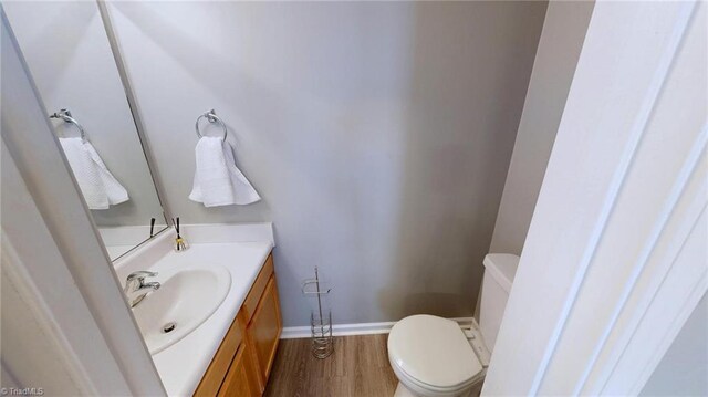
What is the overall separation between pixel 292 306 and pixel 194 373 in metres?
0.97

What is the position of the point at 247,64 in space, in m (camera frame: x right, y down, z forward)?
(-0.50, -0.63, 1.18)

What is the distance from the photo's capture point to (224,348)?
872mm

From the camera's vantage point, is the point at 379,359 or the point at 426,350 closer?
the point at 426,350

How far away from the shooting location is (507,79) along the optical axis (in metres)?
1.25

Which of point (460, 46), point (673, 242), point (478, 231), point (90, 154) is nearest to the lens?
point (673, 242)

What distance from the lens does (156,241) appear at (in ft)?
4.11

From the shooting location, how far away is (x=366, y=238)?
59.1 inches

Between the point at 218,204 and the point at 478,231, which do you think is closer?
the point at 218,204

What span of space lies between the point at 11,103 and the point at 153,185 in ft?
4.19

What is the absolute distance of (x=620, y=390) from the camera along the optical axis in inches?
14.6

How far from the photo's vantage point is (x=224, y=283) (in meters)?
1.07

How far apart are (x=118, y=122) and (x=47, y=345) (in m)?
1.23

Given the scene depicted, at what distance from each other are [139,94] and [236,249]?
0.88m

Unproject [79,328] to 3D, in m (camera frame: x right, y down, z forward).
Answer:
(-0.32, 0.15, 0.29)

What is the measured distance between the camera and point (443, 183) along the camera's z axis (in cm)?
141

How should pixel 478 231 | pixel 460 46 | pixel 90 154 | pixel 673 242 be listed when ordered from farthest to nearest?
pixel 478 231
pixel 460 46
pixel 90 154
pixel 673 242

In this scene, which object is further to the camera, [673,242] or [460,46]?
[460,46]

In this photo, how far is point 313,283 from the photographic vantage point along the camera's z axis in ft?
5.23

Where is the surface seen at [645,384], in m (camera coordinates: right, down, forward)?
(0.42, 0.27, 0.36)

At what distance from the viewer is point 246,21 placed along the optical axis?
1127 millimetres

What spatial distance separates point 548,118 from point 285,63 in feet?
4.07

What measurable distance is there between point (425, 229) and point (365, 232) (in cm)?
36
